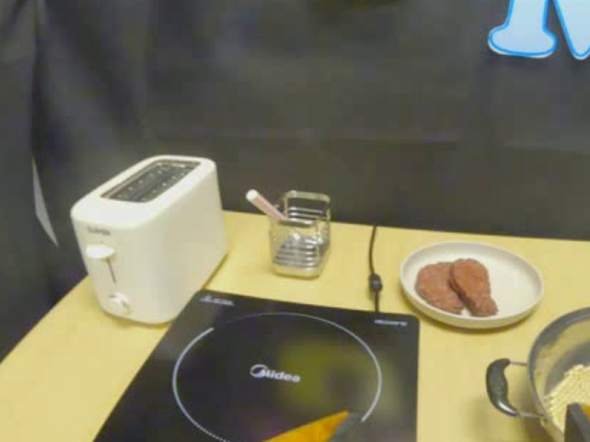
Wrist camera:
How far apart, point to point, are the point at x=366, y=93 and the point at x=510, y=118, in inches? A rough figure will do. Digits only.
10
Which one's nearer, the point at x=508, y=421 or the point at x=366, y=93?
point at x=508, y=421
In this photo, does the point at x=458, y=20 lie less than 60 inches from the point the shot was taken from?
Yes
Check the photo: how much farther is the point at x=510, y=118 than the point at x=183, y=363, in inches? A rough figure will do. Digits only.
10
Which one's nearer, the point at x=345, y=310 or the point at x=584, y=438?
point at x=584, y=438
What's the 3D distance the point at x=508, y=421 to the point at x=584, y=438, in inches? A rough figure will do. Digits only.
14
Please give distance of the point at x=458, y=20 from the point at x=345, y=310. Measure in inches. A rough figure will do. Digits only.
22
